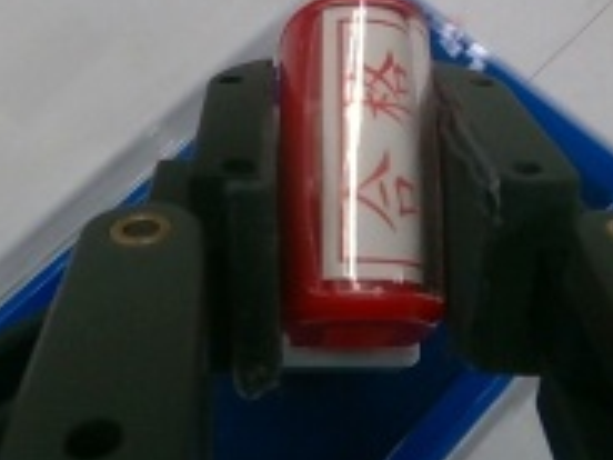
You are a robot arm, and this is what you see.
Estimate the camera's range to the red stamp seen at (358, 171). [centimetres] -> around 9.7 cm
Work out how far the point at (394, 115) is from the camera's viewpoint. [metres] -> around 0.101 m
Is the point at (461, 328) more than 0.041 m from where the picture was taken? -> yes
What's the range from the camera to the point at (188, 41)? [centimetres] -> around 18.5 cm
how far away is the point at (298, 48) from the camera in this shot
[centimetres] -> around 10.7 cm
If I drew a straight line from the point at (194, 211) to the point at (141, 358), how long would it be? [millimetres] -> around 28 mm
